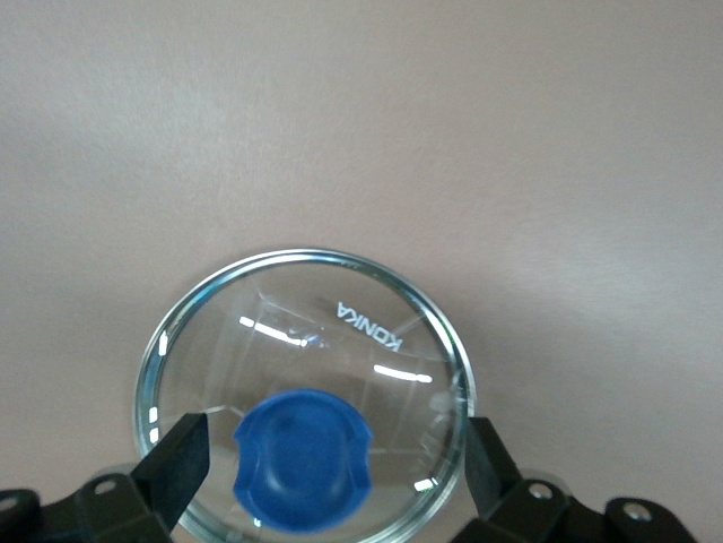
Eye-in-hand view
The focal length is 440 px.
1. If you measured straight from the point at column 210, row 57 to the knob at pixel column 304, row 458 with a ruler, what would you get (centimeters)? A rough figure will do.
Looks like 19 cm.
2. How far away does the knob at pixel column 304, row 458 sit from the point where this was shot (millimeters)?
Estimated at 181 mm.
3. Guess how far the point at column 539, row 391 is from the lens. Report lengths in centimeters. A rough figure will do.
Around 24 cm.
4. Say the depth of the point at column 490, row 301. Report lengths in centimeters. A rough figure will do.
That's 23 cm.
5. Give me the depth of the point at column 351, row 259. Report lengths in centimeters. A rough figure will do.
Approximately 22 cm.
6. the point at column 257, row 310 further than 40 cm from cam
No.
